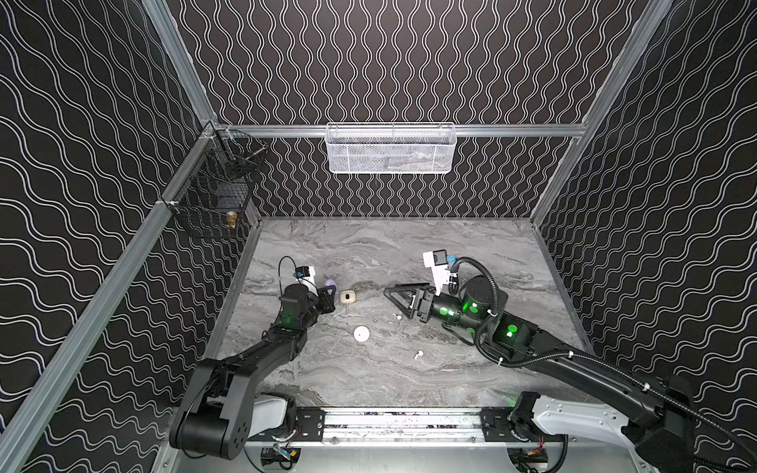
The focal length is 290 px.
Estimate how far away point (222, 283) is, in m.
1.033
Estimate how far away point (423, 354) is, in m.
0.875
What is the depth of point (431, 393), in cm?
81.4
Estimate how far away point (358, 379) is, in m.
0.836
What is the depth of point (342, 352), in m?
0.883
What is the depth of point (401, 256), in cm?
111.4
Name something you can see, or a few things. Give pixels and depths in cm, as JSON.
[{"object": "white round charging case", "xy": [361, 333], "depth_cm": 90.1}]
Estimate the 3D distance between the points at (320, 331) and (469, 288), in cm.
56.8
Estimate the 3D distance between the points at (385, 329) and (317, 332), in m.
0.212
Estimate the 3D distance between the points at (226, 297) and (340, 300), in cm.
42.3
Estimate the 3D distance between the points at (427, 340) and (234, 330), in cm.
60.5
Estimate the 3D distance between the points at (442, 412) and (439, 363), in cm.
12.8
